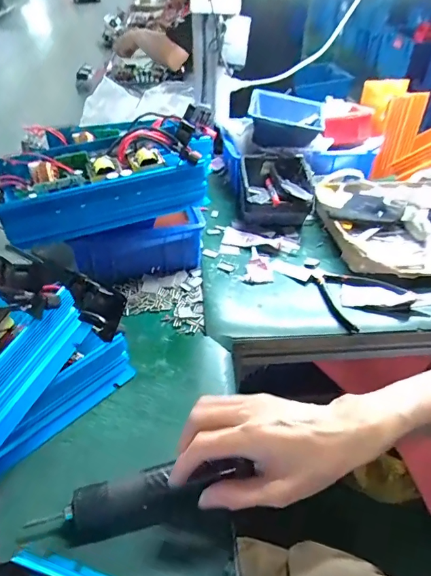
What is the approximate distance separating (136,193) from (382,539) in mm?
1076

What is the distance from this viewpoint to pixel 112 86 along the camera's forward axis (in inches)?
37.26

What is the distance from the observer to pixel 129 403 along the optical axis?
472 mm

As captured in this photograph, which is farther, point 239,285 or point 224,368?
point 239,285

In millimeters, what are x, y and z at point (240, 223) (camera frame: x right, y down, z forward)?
(44, -113, 736)

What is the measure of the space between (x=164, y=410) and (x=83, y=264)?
0.250 meters

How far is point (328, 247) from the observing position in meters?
0.706

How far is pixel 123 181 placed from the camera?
52.7cm

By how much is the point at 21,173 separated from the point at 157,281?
24.4cm

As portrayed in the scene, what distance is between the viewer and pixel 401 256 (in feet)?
2.089

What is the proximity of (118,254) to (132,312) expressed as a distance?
0.089 m

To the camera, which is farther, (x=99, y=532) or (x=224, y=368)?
(x=224, y=368)

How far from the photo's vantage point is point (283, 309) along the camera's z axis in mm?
597

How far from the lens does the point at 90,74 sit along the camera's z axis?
1.292 metres

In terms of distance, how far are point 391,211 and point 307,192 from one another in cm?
13.9

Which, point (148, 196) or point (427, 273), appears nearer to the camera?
point (148, 196)

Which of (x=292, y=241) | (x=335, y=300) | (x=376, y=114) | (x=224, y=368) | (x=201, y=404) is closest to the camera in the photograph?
(x=201, y=404)

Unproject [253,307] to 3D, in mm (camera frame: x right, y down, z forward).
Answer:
(54, 27, 594)

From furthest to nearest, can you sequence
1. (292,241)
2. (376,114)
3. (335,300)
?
(376,114)
(292,241)
(335,300)

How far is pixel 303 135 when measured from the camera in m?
0.753

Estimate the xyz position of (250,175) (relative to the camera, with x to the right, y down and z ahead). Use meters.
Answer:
(0.066, -0.210, 0.784)

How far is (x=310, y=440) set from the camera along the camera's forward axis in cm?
31.5

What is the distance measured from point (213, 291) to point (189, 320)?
0.065m
